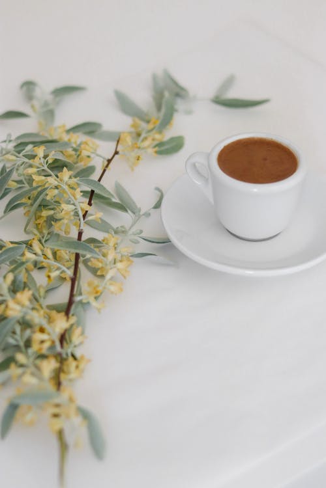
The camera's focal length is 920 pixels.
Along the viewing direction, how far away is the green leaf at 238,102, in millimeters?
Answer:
761 millimeters, roughly.
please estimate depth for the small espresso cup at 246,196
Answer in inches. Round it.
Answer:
I'd say 23 inches.
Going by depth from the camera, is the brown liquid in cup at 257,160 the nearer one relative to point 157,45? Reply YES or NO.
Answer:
YES
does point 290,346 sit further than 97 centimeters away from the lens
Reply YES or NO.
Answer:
NO
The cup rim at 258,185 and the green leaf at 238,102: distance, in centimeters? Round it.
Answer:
Roughly 20 centimeters in a straight line.
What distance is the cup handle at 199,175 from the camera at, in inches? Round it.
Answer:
Maybe 24 inches.
